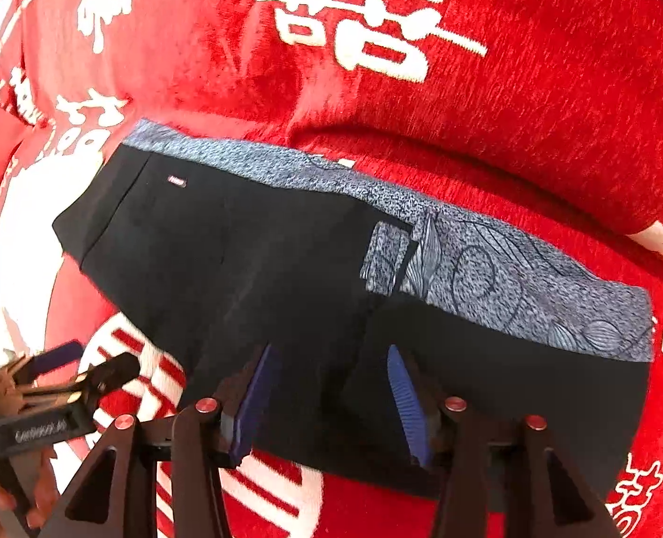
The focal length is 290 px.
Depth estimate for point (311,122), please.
By my estimate, point (311,122) is 24.5 cm from the camera.
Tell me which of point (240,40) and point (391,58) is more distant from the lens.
Seen from the camera, of point (240,40) and point (391,58) the further one is point (240,40).
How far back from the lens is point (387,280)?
The distance from the camera to point (387,280) is 16.7 cm.
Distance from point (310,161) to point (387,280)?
The segment joining point (387,280) and point (310,161) has a length of 11.8 cm.
